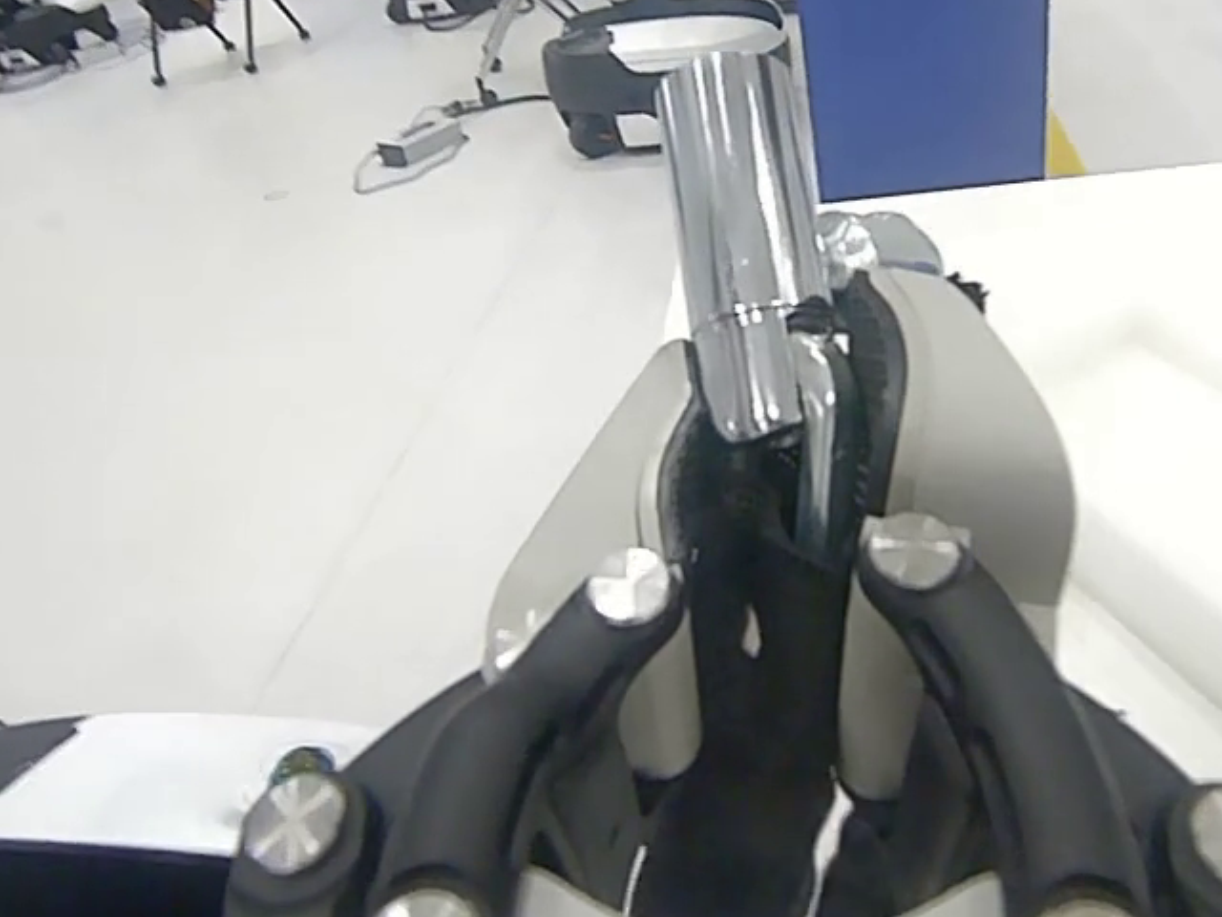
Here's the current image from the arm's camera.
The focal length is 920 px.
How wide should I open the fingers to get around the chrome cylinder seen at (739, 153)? 1.8cm
